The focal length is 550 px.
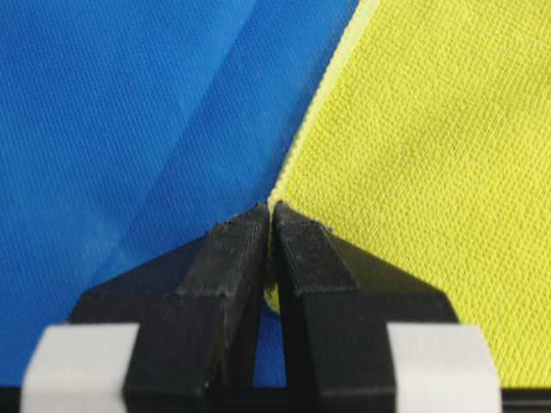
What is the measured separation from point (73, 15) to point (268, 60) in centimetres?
6.1

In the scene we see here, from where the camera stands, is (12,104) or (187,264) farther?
(12,104)

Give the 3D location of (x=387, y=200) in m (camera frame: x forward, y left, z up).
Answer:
(0.167, -0.037, 0.001)

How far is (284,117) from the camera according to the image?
0.549 feet

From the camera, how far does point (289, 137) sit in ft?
0.569

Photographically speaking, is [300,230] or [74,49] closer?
[300,230]

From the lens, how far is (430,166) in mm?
168

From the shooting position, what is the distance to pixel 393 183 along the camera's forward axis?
167 millimetres

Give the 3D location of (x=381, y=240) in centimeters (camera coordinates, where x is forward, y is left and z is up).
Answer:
(16.5, -3.5, -1.1)

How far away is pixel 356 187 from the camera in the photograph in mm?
168

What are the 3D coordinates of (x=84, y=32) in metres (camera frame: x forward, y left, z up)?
(0.165, 0.055, 0.052)

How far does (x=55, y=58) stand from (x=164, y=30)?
3.4cm

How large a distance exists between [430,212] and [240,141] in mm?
61

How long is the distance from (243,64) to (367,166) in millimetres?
49

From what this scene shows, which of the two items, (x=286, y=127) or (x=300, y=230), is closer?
(x=300, y=230)

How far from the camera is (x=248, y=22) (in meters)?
0.167

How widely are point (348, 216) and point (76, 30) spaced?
100 mm

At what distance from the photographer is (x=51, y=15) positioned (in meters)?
0.166

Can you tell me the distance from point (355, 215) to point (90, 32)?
0.098 metres

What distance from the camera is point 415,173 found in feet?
0.550

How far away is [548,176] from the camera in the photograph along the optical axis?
0.540 ft
